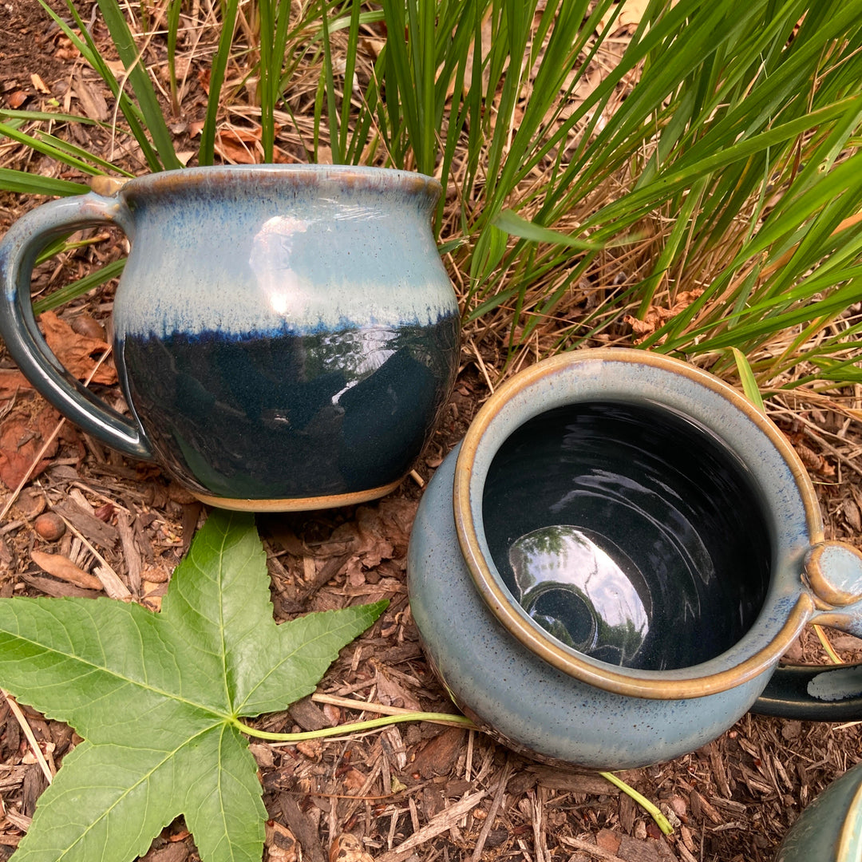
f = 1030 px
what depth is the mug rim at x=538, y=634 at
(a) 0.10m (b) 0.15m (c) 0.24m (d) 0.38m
c

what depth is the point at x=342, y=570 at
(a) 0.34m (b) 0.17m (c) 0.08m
a

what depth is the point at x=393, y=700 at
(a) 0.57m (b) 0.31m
b

